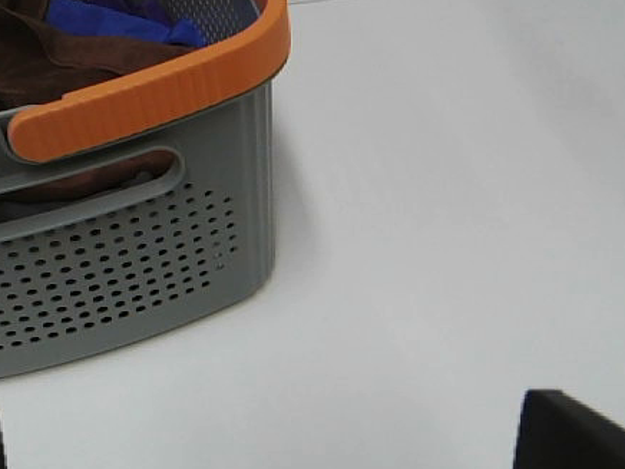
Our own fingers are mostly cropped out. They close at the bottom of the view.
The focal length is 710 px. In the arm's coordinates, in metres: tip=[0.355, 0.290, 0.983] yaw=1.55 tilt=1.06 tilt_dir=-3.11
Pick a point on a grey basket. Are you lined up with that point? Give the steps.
Grey basket: pixel (86, 278)
Spot straight below the gripper: below the image
Error right in the image ≈ -0.101 m
Error up in the image ≈ 0.183 m
Image right, in the arm's axes = (cos(yaw), sin(yaw)) = (cos(1.55), sin(1.55)) = (0.021, 1.000)
Image up, in the arm's axes = (-sin(yaw), cos(yaw)) = (-1.000, 0.021)
Move = error right · image right + error up · image up = -0.101 · (0.021, 1.000) + 0.183 · (-1.000, 0.021) = (-0.185, -0.097) m
Goal = tip + move = (0.355, 0.290) + (-0.185, -0.097) = (0.170, 0.193) m
Distance to move = √((-0.185)² + (-0.097)²) = 0.209 m
Lined up (within 0.02 m)? 0.209 ≥ 0.02, so no
